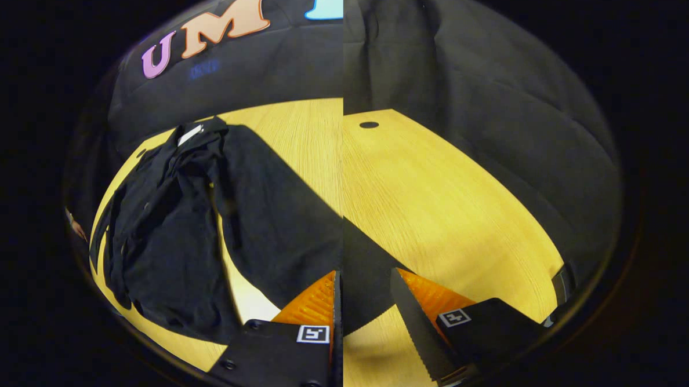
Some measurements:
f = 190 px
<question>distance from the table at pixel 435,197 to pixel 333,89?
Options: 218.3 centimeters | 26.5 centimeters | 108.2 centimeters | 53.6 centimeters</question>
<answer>53.6 centimeters</answer>
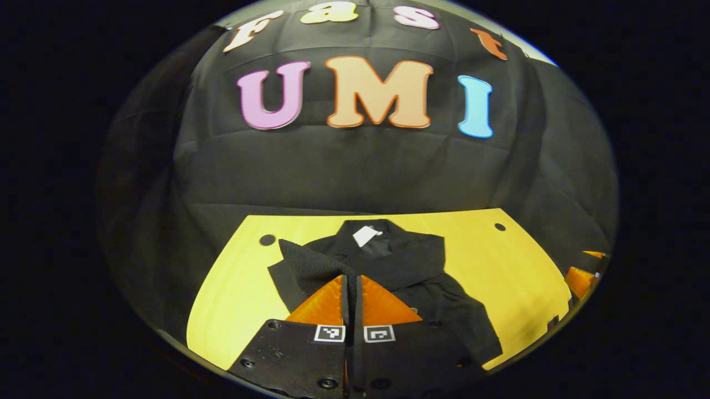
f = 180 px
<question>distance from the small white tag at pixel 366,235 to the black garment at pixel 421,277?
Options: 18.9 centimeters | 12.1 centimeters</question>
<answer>18.9 centimeters</answer>
